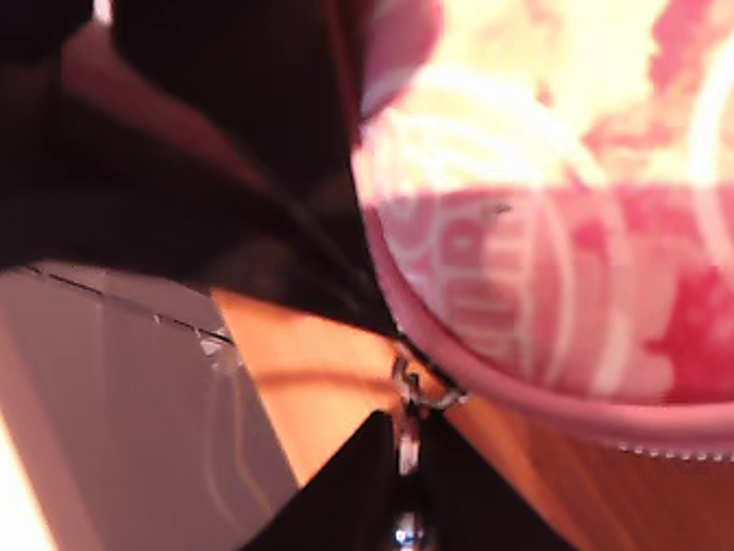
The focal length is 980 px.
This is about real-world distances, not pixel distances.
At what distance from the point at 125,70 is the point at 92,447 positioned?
0.506 ft

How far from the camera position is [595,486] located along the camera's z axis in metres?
0.21

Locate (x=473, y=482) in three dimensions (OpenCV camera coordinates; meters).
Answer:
(0.012, 0.023, 0.108)

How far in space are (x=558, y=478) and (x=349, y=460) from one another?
0.347 feet

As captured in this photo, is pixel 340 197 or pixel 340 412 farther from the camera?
pixel 340 412

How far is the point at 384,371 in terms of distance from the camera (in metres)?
0.22

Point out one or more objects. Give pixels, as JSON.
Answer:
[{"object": "bag", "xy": [724, 38]}]

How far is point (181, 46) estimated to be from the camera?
10.8 cm

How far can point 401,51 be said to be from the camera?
0.11m

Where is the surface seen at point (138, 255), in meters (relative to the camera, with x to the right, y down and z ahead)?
(-0.029, -0.003, 0.127)

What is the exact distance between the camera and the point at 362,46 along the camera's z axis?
116mm

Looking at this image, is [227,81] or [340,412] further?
[340,412]

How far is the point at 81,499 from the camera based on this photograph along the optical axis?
0.793 feet

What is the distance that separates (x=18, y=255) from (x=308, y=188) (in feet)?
0.11

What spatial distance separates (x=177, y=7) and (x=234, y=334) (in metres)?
0.14

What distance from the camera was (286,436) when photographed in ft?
0.75

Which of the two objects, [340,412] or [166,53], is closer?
[166,53]

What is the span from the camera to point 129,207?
117 mm
